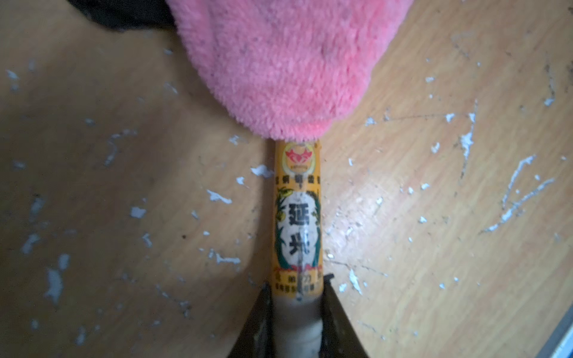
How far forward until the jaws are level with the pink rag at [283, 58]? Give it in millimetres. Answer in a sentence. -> The gripper's remaining advance to be level with the pink rag at [283, 58] is 21 millimetres.
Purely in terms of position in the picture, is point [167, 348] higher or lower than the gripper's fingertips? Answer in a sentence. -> Point [167, 348] is lower in the picture.
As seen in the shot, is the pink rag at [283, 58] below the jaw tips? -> No.
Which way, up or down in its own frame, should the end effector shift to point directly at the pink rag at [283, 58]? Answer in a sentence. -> To aim directly at the pink rag at [283, 58], the end effector must shift, in its own frame, up.
